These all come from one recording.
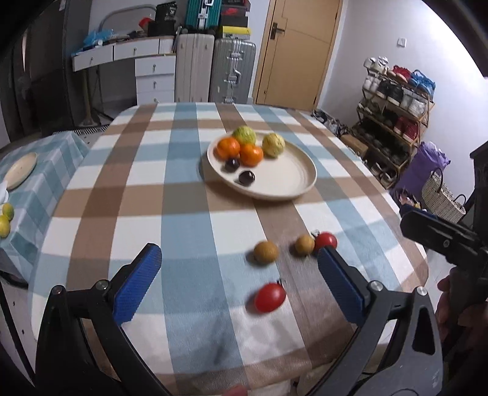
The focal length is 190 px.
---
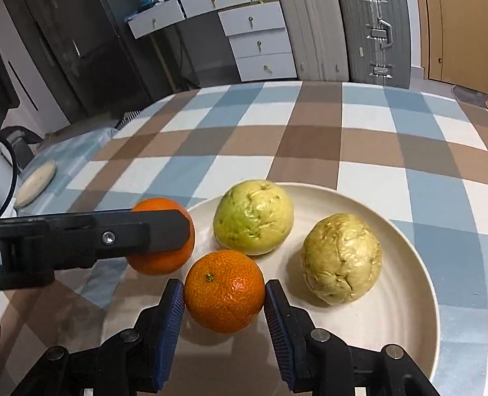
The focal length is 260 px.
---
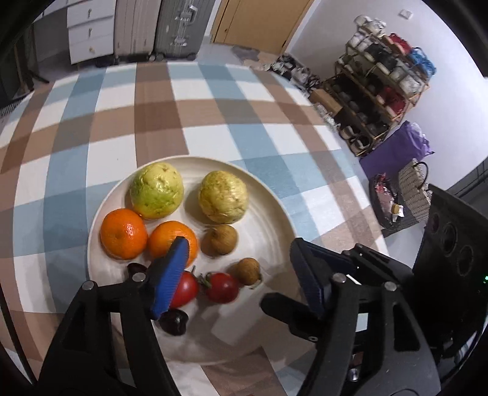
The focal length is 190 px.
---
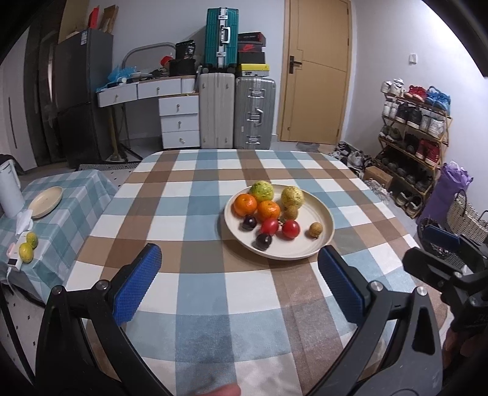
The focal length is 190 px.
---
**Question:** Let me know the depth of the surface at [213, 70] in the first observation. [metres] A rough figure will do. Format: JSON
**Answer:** {"estimate_m": 1.45}

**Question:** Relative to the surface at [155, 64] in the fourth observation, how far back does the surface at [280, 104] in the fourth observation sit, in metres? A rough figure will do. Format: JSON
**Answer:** {"estimate_m": 0.53}

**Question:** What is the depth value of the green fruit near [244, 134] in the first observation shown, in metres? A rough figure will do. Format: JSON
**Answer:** {"estimate_m": 0.40}

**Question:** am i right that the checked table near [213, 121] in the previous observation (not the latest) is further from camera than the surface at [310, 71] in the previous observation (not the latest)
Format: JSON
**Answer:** {"estimate": false}

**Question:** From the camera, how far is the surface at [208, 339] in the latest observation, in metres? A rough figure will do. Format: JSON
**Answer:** {"estimate_m": 0.20}

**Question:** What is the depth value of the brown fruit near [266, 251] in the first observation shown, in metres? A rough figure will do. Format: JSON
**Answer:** {"estimate_m": 0.23}

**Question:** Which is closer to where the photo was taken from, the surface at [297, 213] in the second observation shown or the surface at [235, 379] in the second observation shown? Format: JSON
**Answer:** {"estimate": "surface at [235, 379] in the second observation shown"}

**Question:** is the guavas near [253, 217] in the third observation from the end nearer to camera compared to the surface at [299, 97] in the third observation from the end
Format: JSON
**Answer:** {"estimate": true}

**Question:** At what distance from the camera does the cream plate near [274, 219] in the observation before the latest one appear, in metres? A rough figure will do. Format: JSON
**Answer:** {"estimate_m": 0.23}

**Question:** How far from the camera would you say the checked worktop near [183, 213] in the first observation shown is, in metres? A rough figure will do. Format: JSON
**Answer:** {"estimate_m": 0.29}

